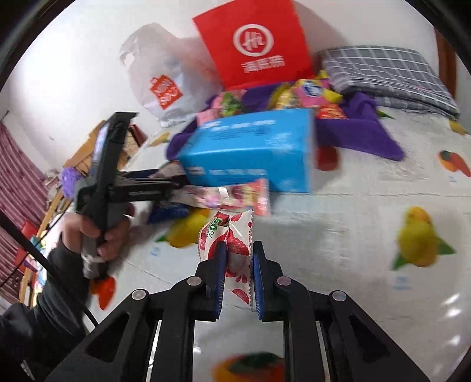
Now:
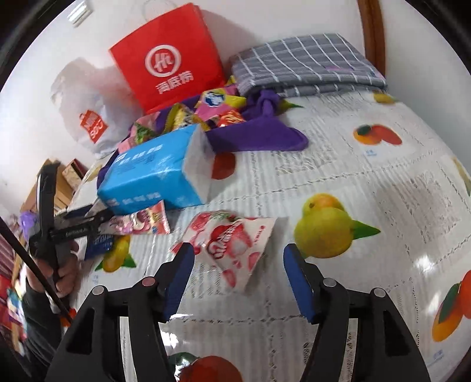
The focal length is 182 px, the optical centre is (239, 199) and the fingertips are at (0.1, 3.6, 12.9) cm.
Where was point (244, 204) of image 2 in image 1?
[353, 201]
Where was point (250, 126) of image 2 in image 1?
[356, 125]
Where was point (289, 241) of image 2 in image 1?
[394, 246]
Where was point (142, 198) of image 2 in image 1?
[240, 171]
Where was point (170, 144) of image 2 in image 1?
[286, 121]
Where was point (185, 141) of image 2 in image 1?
[304, 122]
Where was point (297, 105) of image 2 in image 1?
[388, 115]
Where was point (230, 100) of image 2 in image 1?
[328, 94]
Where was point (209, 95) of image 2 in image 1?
[307, 84]
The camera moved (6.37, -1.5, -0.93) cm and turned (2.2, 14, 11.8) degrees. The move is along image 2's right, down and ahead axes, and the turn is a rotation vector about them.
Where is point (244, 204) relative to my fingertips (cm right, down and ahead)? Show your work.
In image 1: (353, 201)
Lens distortion: too large to triangulate
Depth ~ 18.0 cm
Right of the camera = (x - centre x) * depth / focal length = (244 - 239) * 18.0 / 182 = 0.5 cm
Down from the camera = (y - centre y) * depth / focal length = (204 - 199) * 18.0 / 182 = 0.5 cm
Offset = (right, down, depth) - fingertips = (0.5, 0.5, 18.0) - (0.1, 3.6, 12.9) = (0.4, -3.1, 5.1) cm
Between the fingers? no
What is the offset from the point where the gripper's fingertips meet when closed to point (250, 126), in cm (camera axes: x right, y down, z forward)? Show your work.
In image 1: (356, 125)
Lens distortion: too large to triangulate
Depth ~ 20.8 cm
Right of the camera ~ 1.4 cm
Down from the camera ~ -9.0 cm
Offset = (right, down, depth) - fingertips = (1.4, -9.0, 20.8) - (0.1, 3.6, 12.9) = (1.3, -12.6, 7.9) cm
Between the fingers? no
